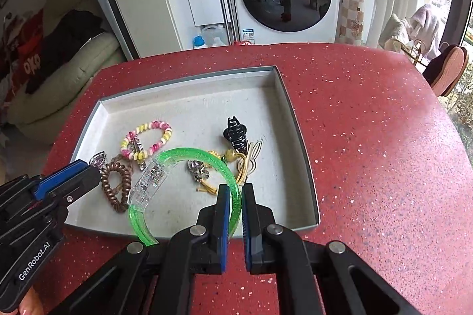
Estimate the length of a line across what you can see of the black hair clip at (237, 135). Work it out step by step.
Physical size ≈ 2.3 cm
Endpoints: (230, 142), (246, 127)
Size in pixels = sqrt((246 - 230)^2 + (142 - 127)^2) = 22 px
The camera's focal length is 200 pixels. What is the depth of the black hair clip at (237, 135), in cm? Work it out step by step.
Distance from the camera = focal length * physical size / size in pixels = 200 * 2.3 / 22 = 20.9 cm
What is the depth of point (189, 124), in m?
0.264
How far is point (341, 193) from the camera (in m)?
0.185
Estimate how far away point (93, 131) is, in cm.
26.9
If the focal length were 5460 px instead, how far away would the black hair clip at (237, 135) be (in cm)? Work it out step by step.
Distance from the camera = focal length * physical size / size in pixels = 5460 * 2.3 / 22 = 570.8 cm
